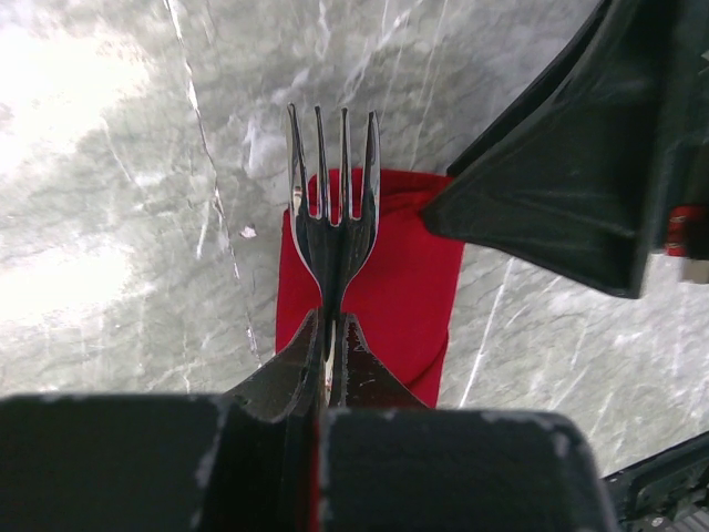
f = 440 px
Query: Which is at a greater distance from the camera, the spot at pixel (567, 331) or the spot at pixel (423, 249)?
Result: spot at pixel (567, 331)
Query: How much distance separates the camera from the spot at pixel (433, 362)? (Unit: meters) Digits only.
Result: 0.222
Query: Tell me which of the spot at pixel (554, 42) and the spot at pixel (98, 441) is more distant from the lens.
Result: spot at pixel (554, 42)
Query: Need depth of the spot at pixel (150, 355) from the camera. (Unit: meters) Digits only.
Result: 0.188
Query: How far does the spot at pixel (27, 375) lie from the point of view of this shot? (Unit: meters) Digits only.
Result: 0.174
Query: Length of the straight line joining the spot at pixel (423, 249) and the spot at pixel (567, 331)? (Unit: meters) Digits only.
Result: 0.132
